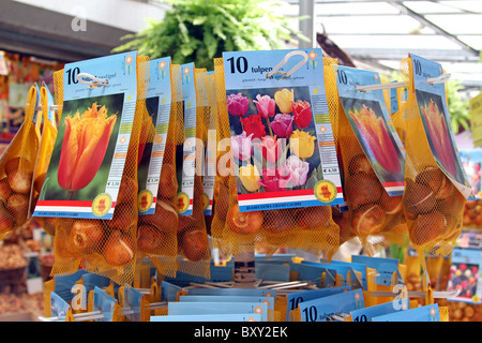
1. Measure the width of the orange mesh net bag near (x=118, y=229) from the image.
(A) 3 in
(B) 1 in
(C) 4 in
(C) 4 in
2. Would you mind estimating how wide the metal hook near (x=286, y=60) is? A rough figure will do.
1 in
3. How long is the orange mesh net bag near (x=118, y=229) in actual size?
(A) 5 in
(B) 10 in
(B) 10 in
4. 0.7 in: is the brown bulb skin near (x=118, y=249) wider than that?
(A) Yes
(B) No
(A) Yes
